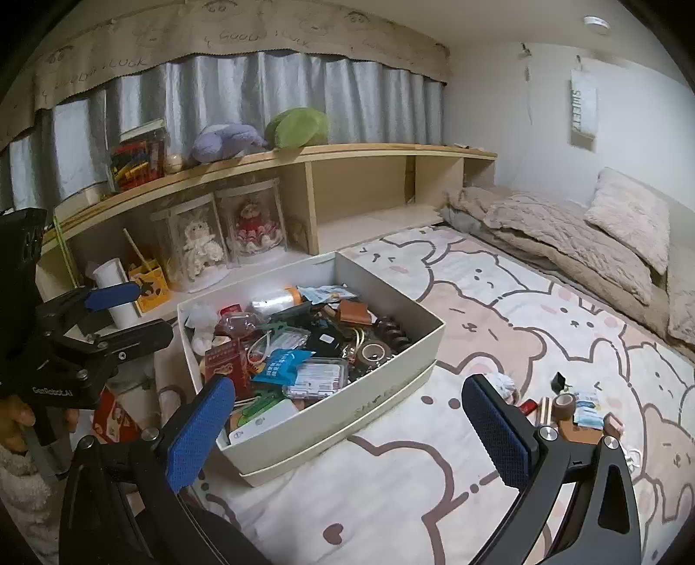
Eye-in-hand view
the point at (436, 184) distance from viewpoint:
105.2 centimetres
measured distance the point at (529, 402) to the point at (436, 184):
97.8 centimetres
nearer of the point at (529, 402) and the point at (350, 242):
The point at (529, 402)
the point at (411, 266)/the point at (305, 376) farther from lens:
The point at (411, 266)
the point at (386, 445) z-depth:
30.9 centimetres
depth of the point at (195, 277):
57.3 centimetres
